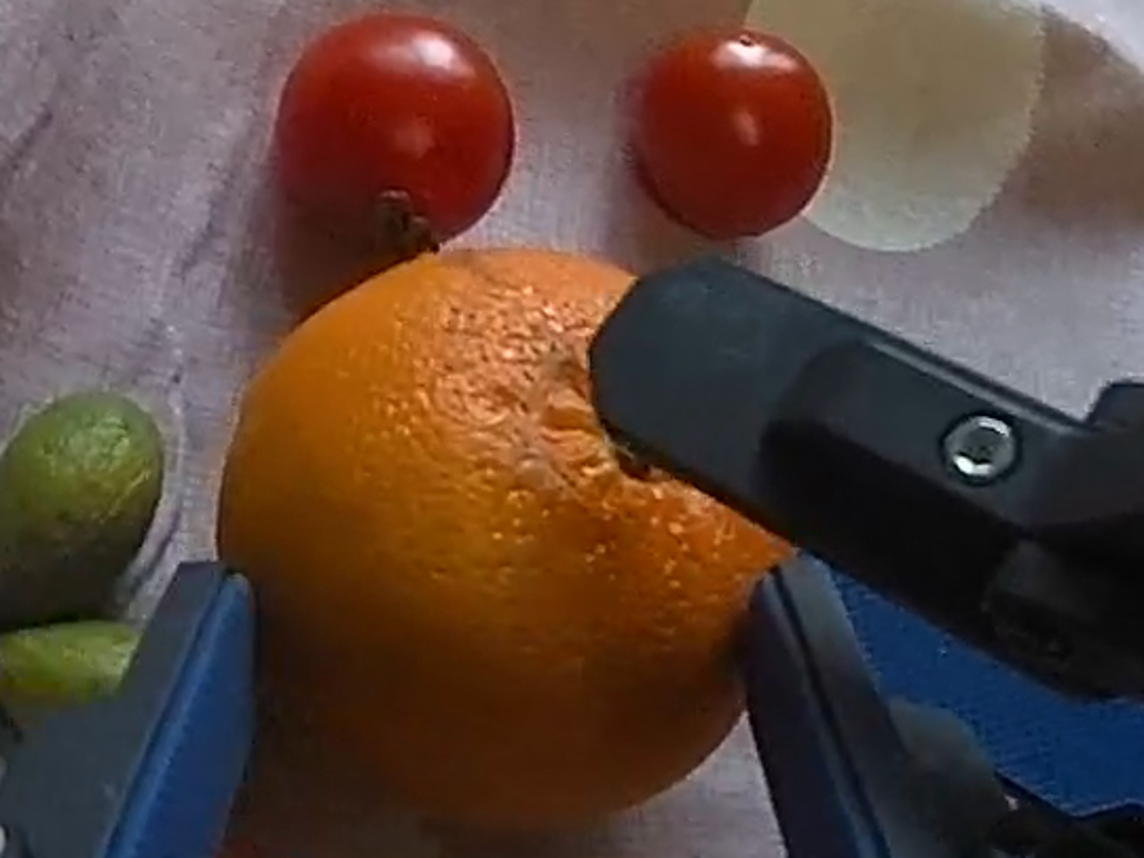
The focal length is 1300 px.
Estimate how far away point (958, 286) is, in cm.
22.7
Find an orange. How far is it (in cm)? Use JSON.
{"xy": [512, 622], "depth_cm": 11.1}
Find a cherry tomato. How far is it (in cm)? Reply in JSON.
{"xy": [734, 125], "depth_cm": 19.2}
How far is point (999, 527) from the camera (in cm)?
7.9
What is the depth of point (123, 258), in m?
0.154
